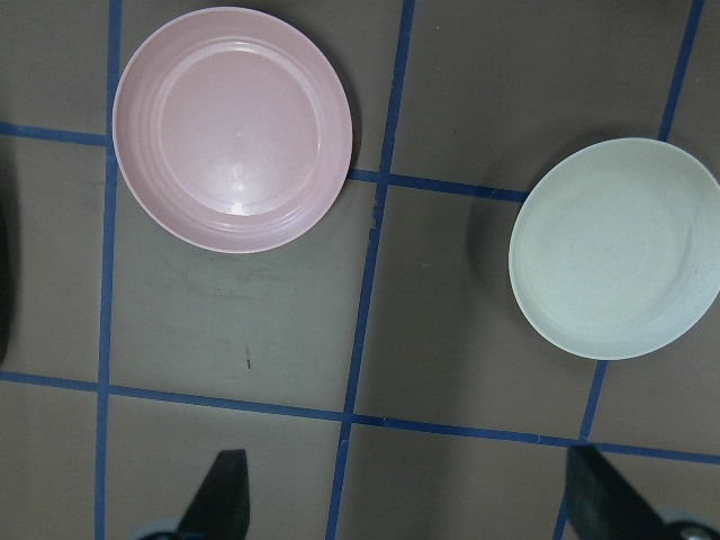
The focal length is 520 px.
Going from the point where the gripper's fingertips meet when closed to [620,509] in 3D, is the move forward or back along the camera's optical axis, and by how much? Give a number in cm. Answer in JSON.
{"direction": "back", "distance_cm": 4.4}

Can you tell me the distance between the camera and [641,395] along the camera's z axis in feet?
1.719

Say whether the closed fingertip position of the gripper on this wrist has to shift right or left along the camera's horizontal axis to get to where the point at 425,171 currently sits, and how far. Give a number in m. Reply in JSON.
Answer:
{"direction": "right", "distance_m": 0.044}

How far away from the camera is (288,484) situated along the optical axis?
54.1 cm

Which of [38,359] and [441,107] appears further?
[38,359]

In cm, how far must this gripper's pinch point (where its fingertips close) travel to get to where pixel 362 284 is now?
33.8

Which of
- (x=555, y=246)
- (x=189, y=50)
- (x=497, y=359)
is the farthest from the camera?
(x=497, y=359)

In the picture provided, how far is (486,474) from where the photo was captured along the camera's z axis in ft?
1.776

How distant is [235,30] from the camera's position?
0.435 metres

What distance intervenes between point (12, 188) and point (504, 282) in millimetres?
459

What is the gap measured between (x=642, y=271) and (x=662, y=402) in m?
0.143

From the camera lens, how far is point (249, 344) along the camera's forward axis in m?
0.506

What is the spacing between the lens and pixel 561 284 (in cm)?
48.8

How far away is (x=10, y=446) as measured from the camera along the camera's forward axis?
1.724 ft

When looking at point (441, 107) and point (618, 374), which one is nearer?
point (441, 107)

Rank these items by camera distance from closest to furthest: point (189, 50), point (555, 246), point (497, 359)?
point (189, 50), point (555, 246), point (497, 359)

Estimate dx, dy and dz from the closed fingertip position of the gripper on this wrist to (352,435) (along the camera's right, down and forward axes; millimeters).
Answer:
(-23, 109, 369)

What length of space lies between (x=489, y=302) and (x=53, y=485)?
48.3cm

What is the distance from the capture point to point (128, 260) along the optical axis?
486mm

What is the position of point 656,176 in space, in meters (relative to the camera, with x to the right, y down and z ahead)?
(0.260, -0.085, 0.461)

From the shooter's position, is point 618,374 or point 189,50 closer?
point 189,50

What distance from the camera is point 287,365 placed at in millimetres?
512

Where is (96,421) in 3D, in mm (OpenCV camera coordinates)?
(-267, 149, 521)

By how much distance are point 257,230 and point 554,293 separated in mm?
282

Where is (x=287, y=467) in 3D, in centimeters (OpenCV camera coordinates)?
(-7.8, 20.1, 53.7)

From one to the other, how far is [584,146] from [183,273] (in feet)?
1.264

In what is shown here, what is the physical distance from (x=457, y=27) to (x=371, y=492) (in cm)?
45.5
